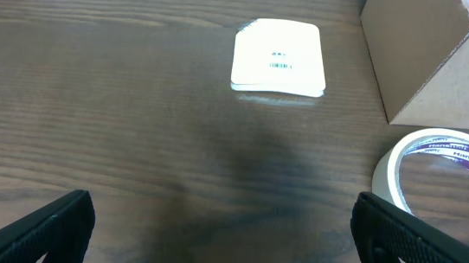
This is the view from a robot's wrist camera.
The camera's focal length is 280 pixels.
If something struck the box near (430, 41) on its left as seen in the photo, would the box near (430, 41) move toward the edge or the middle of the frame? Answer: The edge
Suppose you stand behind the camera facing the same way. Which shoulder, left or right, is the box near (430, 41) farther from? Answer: Left
